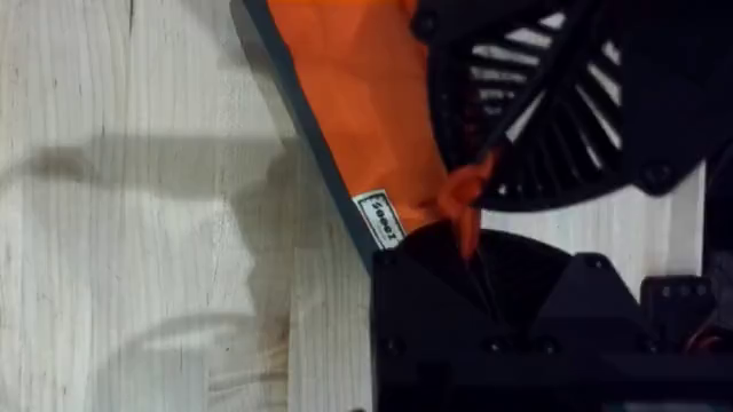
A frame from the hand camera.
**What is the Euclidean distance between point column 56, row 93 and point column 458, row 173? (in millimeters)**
approximately 210mm

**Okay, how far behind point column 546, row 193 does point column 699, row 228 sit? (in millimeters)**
approximately 219mm

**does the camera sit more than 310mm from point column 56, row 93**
no

